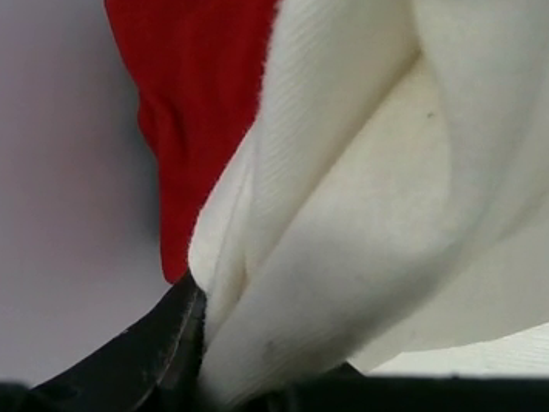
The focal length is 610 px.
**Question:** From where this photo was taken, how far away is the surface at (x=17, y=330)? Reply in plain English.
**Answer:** It's roughly 40.5cm from the lens.

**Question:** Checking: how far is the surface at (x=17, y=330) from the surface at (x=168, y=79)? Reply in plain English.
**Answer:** About 20.2cm apart.

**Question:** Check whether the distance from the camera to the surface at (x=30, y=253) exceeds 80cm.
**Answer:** no

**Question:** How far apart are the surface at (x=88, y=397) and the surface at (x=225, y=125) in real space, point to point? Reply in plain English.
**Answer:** 35.2cm or so.

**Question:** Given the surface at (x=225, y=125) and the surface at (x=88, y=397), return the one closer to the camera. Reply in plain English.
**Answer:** Should be the surface at (x=88, y=397).

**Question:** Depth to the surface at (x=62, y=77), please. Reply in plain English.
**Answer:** Around 44.3cm.

